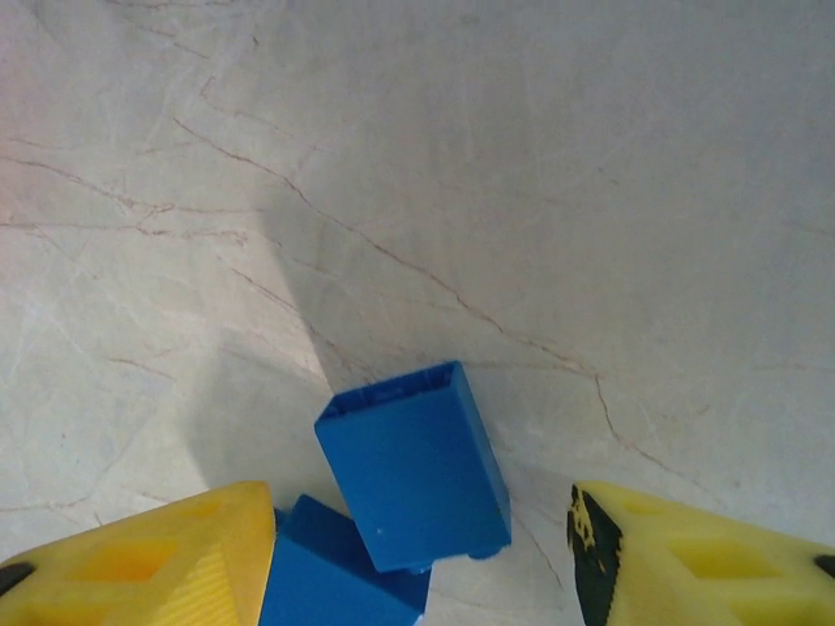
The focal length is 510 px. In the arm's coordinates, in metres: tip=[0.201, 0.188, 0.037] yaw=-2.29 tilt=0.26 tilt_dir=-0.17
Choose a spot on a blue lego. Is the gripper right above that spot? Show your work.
Blue lego: at (405, 442)
Where the gripper would land: (427, 470)
Error right in the image ≈ -0.004 m
Error up in the image ≈ 0.006 m
Image right, in the arm's axes = (cos(yaw), sin(yaw)) = (cos(-2.29), sin(-2.29)) = (-0.659, -0.752)
Image up, in the arm's axes = (-sin(yaw), cos(yaw)) = (0.752, -0.659)
Move = error right × image right + error up × image up = -0.004 × (-0.659, -0.752) + 0.006 × (0.752, -0.659) = (0.007, -0.001) m
New position = tip + move = (0.201, 0.188) + (0.007, -0.001) = (0.208, 0.187) m
Distance to move = √(0.007² + (-0.001)²) = 0.007 m
Lined up (within 0.02 m)? 0.007 < 0.02, so yes
